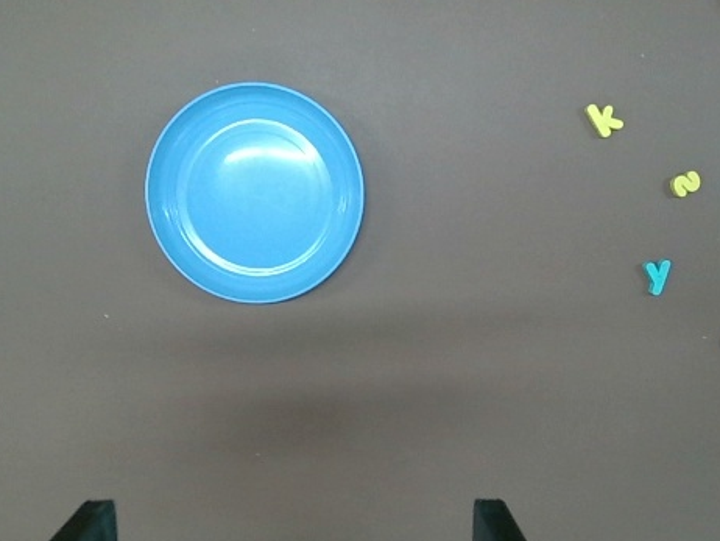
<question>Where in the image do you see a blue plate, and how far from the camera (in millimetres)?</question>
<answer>(256,194), 563 mm</answer>
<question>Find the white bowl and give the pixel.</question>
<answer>I can't answer that: there isn't a white bowl in the photo.</answer>
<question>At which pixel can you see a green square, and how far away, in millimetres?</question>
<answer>I don't see a green square.</answer>
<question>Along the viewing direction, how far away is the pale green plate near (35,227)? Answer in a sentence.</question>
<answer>I can't tell, because I don't see any pale green plate.</answer>
